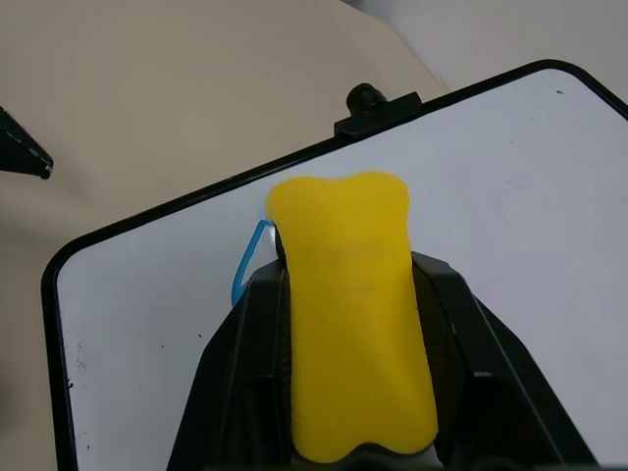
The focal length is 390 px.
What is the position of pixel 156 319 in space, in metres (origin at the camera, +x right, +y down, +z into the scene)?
(-0.040, 0.022, 0.101)

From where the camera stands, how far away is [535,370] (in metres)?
0.063

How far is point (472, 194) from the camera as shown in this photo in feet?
0.375

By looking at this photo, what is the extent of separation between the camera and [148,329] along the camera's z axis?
0.328ft

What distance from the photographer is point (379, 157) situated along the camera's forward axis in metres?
0.124

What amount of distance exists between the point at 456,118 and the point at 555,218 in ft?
0.145

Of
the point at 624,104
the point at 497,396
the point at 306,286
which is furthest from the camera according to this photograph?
the point at 624,104

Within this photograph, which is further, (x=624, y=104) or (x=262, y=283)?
(x=624, y=104)

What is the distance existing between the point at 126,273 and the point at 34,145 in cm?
4.5

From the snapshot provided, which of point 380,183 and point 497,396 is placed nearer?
point 497,396

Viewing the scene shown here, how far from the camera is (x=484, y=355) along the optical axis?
6.4cm

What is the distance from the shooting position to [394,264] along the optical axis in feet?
0.293

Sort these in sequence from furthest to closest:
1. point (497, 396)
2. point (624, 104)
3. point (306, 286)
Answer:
point (624, 104)
point (306, 286)
point (497, 396)

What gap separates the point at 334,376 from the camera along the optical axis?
0.078 metres

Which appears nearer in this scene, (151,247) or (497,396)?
(497,396)

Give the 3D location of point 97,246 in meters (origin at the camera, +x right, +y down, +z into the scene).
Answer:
(-0.061, 0.003, 0.110)

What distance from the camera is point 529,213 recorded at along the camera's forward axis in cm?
11.0

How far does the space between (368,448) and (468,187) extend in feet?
0.258

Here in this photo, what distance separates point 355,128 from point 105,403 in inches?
4.14

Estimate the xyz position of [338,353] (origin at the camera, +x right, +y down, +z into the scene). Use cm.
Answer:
(0.6, 2.4, 7.9)

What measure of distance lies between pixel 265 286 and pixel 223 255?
33 millimetres

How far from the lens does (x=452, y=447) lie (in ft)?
0.219

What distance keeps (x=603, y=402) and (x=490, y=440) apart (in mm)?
46
